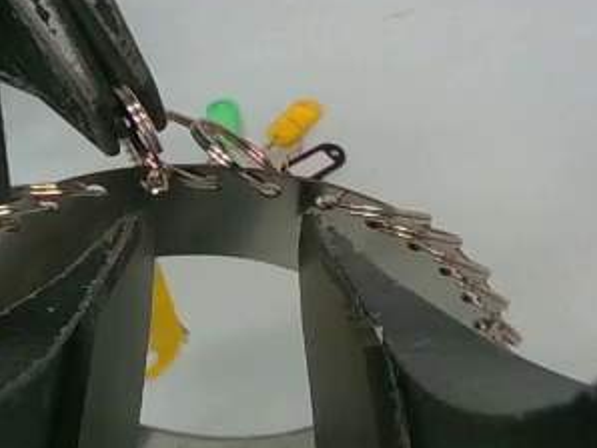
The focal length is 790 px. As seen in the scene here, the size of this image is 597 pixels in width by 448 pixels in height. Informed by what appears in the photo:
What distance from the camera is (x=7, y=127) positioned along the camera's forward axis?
0.55 metres

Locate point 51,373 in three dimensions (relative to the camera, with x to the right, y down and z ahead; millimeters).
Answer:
(-24, 15, 77)

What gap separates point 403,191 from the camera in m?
0.50

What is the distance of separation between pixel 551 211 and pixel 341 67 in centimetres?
18.1

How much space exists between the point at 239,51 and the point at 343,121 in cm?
10.8

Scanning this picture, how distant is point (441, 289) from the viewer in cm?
16.5

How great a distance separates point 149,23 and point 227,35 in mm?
67

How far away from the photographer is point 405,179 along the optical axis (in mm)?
509

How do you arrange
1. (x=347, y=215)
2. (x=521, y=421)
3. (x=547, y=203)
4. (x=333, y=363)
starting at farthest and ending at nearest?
(x=547, y=203)
(x=347, y=215)
(x=333, y=363)
(x=521, y=421)

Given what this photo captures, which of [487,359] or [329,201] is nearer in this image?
[487,359]

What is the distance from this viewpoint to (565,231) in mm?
483

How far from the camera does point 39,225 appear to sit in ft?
0.52

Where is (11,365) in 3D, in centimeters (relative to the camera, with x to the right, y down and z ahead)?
(-2.9, 1.4, 7.8)

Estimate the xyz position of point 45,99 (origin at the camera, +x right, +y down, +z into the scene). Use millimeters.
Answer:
(-50, -25, 150)

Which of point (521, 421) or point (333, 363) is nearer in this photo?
point (521, 421)

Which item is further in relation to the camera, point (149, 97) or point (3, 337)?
point (149, 97)

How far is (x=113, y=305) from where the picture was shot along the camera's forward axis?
0.10 meters

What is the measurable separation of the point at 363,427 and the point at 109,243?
0.180 ft

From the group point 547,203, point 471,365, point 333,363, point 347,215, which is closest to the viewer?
point 471,365

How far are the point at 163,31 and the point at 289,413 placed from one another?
1.070 feet

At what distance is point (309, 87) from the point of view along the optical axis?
56.3cm

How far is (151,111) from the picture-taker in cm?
14.0

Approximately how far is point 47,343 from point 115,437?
0.93 inches
